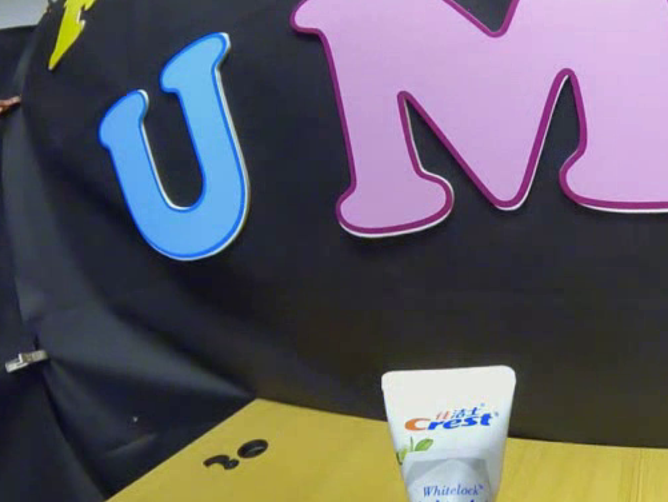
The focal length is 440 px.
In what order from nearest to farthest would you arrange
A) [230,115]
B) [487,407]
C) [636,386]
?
[487,407] < [636,386] < [230,115]

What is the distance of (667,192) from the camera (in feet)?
0.83

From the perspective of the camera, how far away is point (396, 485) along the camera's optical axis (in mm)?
432

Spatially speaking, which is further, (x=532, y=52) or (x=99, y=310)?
(x=99, y=310)

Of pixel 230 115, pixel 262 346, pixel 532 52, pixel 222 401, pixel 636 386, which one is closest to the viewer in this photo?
pixel 532 52

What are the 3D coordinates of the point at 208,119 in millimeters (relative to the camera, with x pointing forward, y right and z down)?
(477, -155, -179)

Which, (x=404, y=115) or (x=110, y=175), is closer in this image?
(x=404, y=115)

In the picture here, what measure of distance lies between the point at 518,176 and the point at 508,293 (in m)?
0.12

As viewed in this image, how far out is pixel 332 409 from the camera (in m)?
0.64

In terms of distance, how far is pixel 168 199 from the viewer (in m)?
0.57

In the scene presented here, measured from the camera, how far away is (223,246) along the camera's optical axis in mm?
543

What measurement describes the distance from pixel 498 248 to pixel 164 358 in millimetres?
715

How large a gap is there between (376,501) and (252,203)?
412 millimetres

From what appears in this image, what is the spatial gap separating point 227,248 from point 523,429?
17.76 inches

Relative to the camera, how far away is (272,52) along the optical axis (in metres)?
0.41

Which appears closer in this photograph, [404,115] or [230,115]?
[404,115]

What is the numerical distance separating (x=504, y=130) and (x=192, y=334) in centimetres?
61.5

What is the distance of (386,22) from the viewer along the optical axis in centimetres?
33.2

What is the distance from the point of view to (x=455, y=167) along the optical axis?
0.35 m

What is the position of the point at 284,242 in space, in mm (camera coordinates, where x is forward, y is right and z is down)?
(492, -57, -12)

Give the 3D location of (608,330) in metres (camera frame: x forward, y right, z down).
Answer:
(0.319, 0.242, 0.073)

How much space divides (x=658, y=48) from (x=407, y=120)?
216mm

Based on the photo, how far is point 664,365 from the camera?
0.29 m
